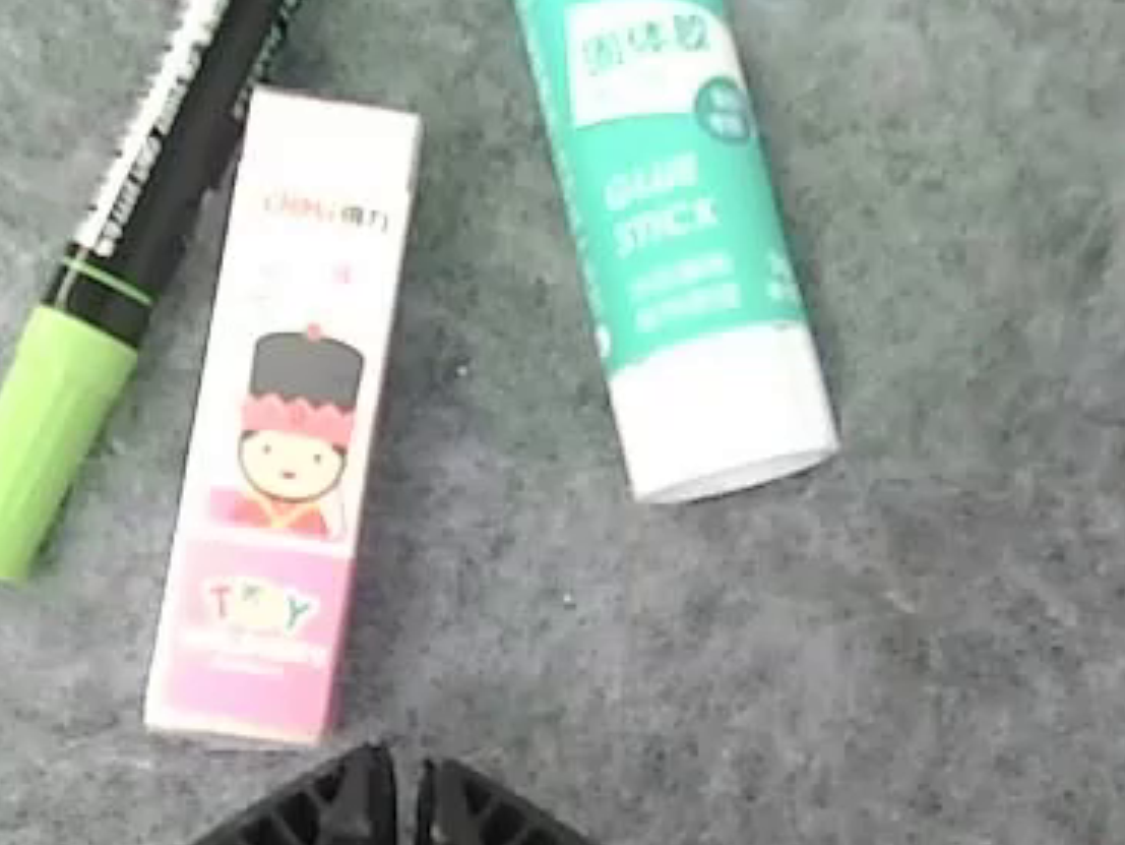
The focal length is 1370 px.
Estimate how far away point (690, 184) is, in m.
0.125
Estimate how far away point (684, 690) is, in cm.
13.7
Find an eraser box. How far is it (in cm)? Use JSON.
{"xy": [288, 428], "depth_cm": 12.1}
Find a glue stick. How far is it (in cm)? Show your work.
Position in the image: (660, 151)
Edge pixels: (560, 180), (758, 131)
Size in pixels = sqrt((758 - 560)**2 + (180 - 131)**2) = 204 px
True size ~ 1.9 cm
Distance from the camera = focal length * true size / size in pixels = 1370 * 1.9 / 204 = 12.8 cm
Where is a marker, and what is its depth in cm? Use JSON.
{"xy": [147, 212], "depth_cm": 12.8}
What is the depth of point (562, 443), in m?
0.138
